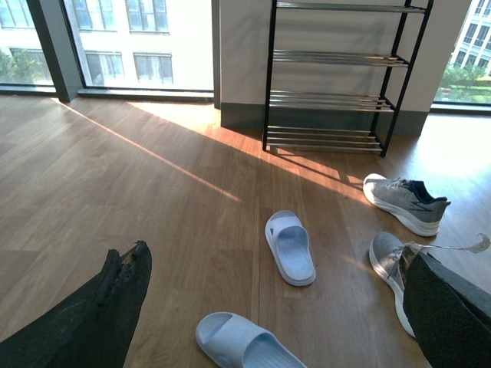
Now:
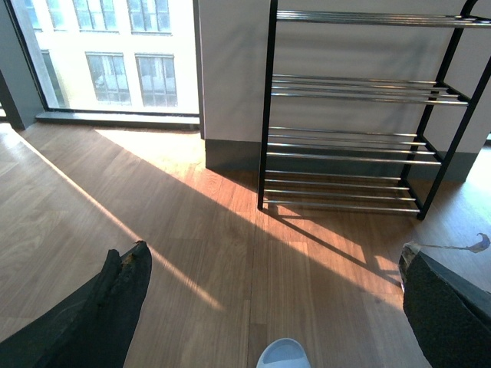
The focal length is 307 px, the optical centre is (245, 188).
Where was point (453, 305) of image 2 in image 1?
on the gripper
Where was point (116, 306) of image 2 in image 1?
on the gripper
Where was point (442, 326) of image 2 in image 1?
on the gripper
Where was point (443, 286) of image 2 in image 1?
on the gripper
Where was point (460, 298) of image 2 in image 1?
on the gripper
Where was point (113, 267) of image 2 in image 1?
on the gripper
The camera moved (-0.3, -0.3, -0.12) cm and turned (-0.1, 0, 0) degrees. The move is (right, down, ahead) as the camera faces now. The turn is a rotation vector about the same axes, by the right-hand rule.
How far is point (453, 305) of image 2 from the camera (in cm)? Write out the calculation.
Match in image 1: it moves with the camera, so can't triangulate
Depth by eye ≈ 7.4 cm
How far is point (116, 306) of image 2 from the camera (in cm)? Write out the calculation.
Match in image 1: it moves with the camera, so can't triangulate
Depth by eye ≈ 7.7 cm
